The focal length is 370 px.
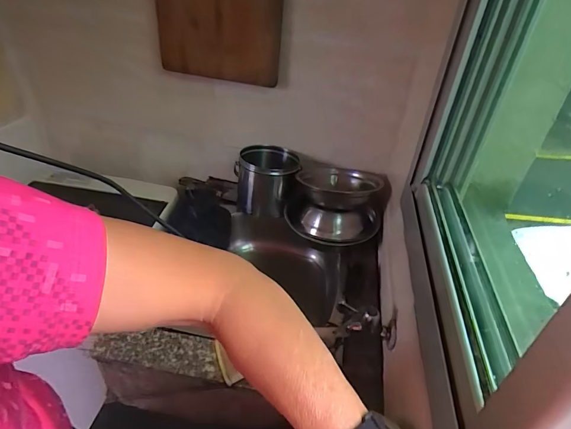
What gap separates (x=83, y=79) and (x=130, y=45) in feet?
0.669

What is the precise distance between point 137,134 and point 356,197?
0.683 metres

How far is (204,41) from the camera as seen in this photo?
1.011 m

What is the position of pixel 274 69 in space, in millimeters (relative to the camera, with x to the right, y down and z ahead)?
(-30, -402, 1018)

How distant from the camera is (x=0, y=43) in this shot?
0.953 meters

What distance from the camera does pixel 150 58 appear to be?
919mm

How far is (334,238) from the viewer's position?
0.822 metres

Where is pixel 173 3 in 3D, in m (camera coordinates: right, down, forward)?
(-0.290, -0.544, 0.948)

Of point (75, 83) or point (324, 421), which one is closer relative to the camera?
point (324, 421)

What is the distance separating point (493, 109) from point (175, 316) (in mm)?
525

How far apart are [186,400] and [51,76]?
3.011ft

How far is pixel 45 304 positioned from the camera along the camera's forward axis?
0.194 m

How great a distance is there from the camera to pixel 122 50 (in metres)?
0.926

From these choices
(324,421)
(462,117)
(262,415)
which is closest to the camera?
(324,421)

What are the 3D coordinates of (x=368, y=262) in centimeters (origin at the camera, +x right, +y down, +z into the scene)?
(18.9, 11.0, 83.8)

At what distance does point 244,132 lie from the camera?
0.995m

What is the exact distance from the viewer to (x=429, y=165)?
598mm

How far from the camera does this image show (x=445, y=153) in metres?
0.583

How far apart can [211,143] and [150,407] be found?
66.6 centimetres

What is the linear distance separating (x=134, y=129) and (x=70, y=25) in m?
0.289

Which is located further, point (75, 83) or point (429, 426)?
point (75, 83)

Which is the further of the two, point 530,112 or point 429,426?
point 530,112

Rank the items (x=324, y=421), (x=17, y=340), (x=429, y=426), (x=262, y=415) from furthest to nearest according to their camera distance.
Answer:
1. (x=262, y=415)
2. (x=429, y=426)
3. (x=324, y=421)
4. (x=17, y=340)
